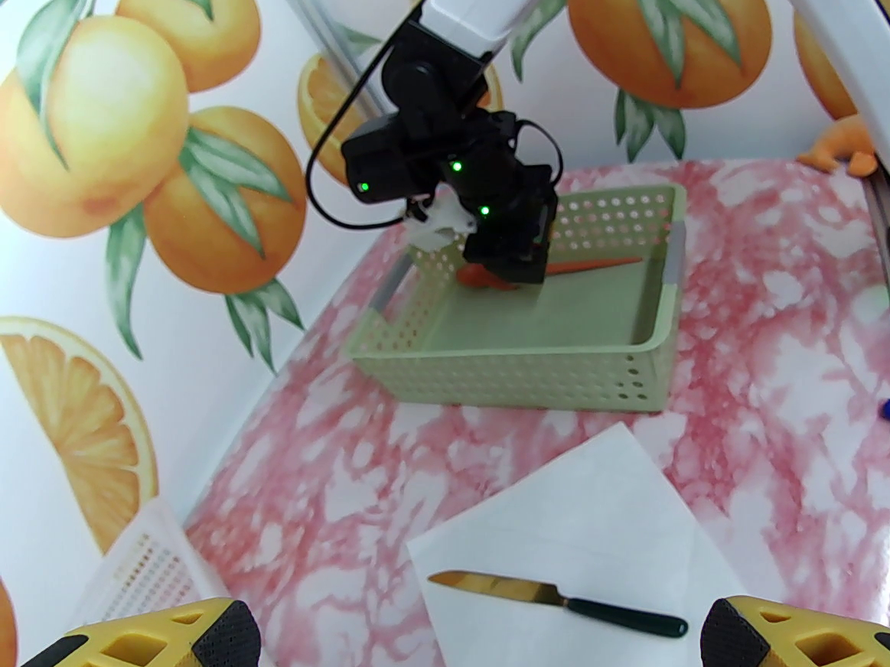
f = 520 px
Along the image's horizontal axis, which side of the dark-handled knife at 505,587 do the jaws fall on?
[A] left
[B] right
[A] left
How do I get the white paper napkin at 597,525 to the location of the dark-handled knife at 505,587? Answer in camera directions: left/right, up/down, forward/back.
[A] right: 64 mm / down: 44 mm / back: 4 mm
[B] right: 64 mm / up: 44 mm / back: 4 mm
[C] left: 64 mm / down: 44 mm / back: 4 mm
[D] left: 64 mm / up: 44 mm / back: 4 mm
[C] left: 64 mm / down: 44 mm / back: 4 mm
is the dark-handled knife at 505,587 down or up from the green tray at 617,364 in the frame
[A] up
[B] down
[B] down
